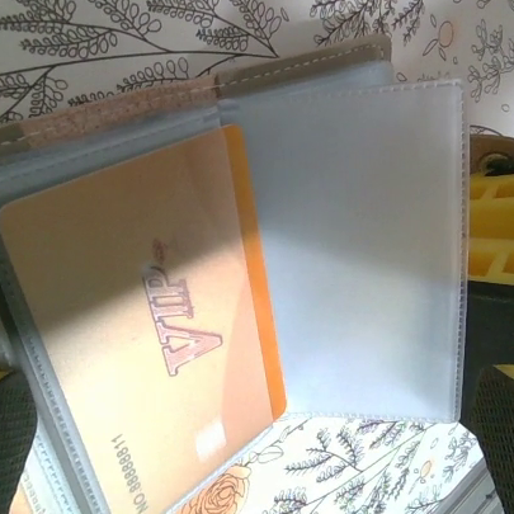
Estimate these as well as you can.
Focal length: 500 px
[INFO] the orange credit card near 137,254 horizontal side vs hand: Left
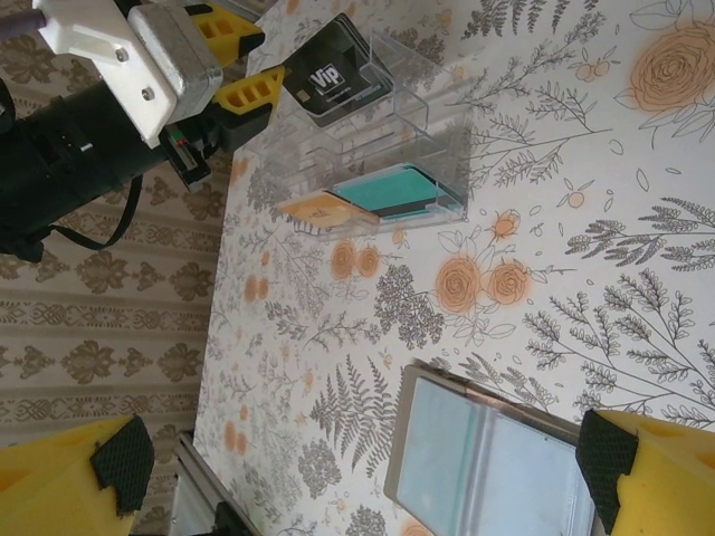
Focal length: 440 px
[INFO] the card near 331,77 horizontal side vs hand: Left
